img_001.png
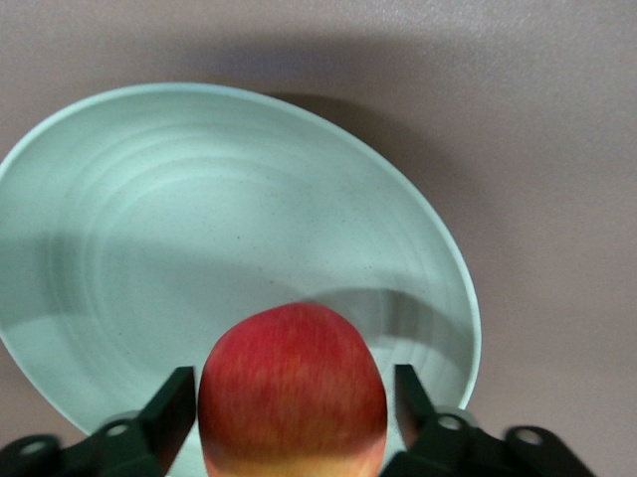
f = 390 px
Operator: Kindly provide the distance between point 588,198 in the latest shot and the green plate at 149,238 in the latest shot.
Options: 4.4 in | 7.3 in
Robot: 7.3 in
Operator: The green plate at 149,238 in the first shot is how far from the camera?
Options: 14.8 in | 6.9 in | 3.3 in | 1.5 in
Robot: 6.9 in
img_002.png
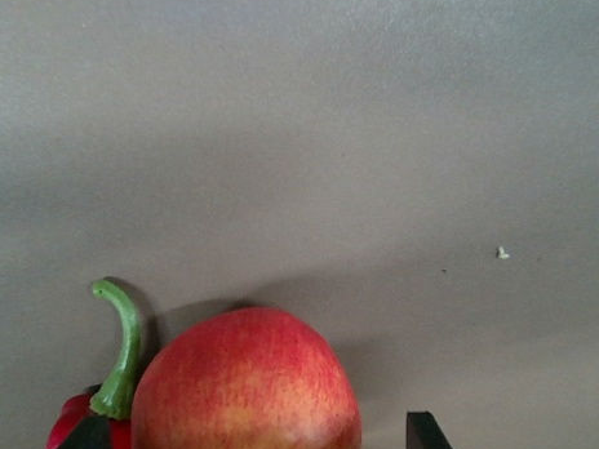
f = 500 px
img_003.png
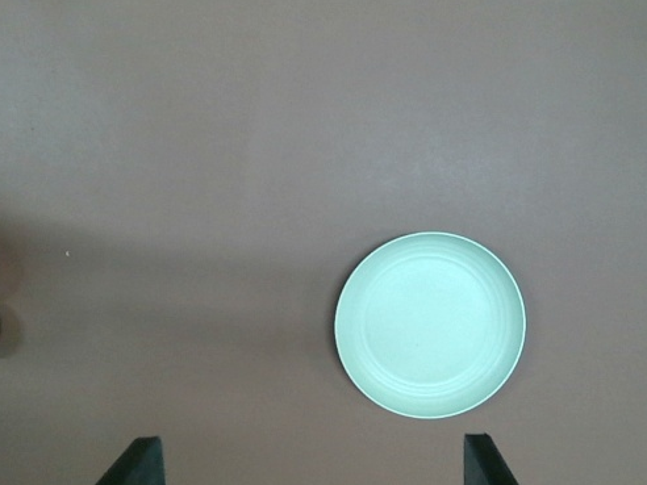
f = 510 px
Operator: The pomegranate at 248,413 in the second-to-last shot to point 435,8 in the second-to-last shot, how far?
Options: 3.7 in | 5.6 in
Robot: 5.6 in
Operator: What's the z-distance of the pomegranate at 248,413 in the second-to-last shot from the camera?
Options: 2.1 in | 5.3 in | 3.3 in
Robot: 5.3 in
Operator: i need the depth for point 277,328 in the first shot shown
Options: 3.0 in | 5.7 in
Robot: 5.7 in
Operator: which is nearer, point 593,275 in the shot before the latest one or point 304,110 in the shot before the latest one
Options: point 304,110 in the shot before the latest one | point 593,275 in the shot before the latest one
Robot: point 304,110 in the shot before the latest one
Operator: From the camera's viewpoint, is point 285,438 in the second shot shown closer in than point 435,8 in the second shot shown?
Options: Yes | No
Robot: Yes
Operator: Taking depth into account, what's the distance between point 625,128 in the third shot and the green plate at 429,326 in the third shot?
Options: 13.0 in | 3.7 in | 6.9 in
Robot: 13.0 in
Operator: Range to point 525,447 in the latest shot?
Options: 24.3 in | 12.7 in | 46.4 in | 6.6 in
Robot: 24.3 in
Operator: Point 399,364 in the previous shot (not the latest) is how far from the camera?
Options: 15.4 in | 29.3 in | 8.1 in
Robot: 8.1 in
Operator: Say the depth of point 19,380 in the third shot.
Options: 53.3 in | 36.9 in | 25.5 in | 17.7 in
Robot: 25.5 in
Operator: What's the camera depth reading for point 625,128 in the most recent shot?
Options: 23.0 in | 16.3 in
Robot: 23.0 in
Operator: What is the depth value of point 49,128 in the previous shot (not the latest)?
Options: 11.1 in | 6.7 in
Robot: 6.7 in
